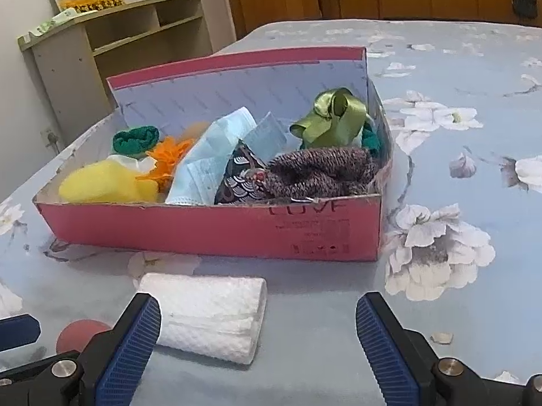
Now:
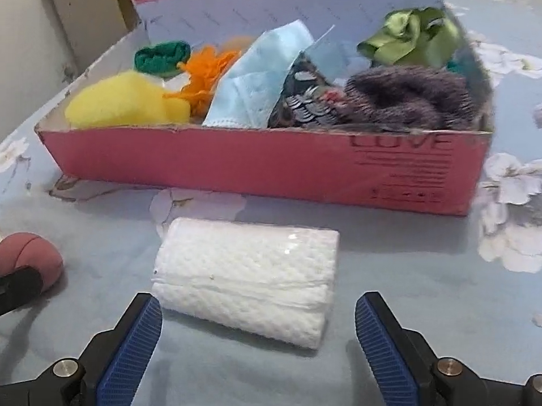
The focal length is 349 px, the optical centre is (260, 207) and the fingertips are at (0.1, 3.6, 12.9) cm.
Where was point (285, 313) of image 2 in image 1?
[223, 338]
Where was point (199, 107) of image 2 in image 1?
[165, 184]
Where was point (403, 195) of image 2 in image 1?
[318, 249]
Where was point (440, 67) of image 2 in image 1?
[346, 143]
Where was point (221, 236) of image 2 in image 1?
[179, 285]
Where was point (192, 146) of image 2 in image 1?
[157, 219]
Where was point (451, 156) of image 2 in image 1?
[349, 216]
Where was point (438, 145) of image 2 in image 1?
[336, 209]
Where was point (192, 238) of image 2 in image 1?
[158, 287]
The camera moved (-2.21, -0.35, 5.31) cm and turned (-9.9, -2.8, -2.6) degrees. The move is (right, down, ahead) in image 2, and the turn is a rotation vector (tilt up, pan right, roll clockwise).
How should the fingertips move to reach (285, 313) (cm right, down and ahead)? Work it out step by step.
In image 1: (223, 338)
Lens distortion: small
With the camera's turn undone = (223, 338) rotated by (9.9, 2.8, 2.6) degrees = (237, 271)
Parallax in x = 237 - 285 = -48 px
Pixels from centre = 237 - 260 = -23 px
Depth = (focal length * move right - pixels from centre * move ahead) / parallax = (349 * (-2.21) - (-23) * 5.31) / (-48) = (-771.29 - (-122.13)) / (-48) = -649.16 / (-48) = 13.5 cm
Right of the camera: about 1.0 cm
Down from the camera: about 4.3 cm
Offset = (right, down, depth) - fingertips = (1.0, 4.3, 13.5) - (0.1, 3.6, 12.9) = (0.9, 0.7, 0.6) cm
Is that point where the fingertips would close? yes
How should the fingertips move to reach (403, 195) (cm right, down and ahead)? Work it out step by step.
In image 1: (318, 249)
Lens distortion: too large to triangulate
Depth: about 15.6 cm
Right of the camera: about 6.8 cm
Down from the camera: about -0.6 cm
Offset = (right, down, depth) - fingertips = (6.8, -0.6, 15.6) - (0.1, 3.6, 12.9) = (6.7, -4.2, 2.7) cm
Is that point where the fingertips would close? no
